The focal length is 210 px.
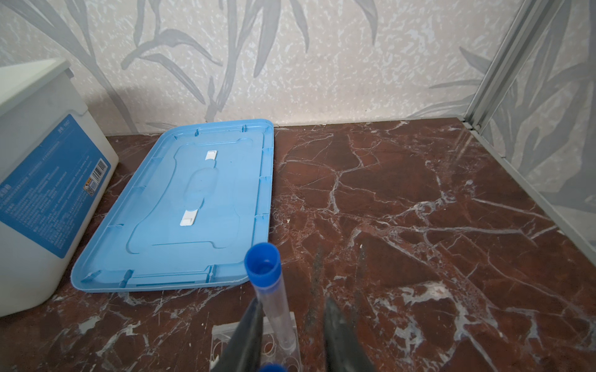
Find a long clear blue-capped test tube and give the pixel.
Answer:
[275,309]

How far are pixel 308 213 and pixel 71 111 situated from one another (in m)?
0.395

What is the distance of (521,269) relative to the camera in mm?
234

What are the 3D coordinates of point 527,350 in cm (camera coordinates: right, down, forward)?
(21.5, 13.8, 19.0)

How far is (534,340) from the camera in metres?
0.194

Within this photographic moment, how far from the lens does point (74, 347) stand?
0.221 meters

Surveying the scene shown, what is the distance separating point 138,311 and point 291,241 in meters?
0.191

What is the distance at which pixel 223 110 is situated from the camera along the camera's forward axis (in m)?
0.497

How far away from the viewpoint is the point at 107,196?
368 millimetres

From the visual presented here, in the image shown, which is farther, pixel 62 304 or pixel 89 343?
pixel 62 304

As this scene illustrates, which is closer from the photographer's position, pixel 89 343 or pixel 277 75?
pixel 89 343

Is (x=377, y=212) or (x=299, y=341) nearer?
(x=299, y=341)

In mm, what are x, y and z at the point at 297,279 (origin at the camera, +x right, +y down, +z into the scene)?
(9, 102, 247)

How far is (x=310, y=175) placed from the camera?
14.12 inches

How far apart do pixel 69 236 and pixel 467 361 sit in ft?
1.571

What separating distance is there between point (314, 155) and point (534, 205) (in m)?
0.318

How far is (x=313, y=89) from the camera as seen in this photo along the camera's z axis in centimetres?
45.7

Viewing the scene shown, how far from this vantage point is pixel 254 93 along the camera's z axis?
468mm
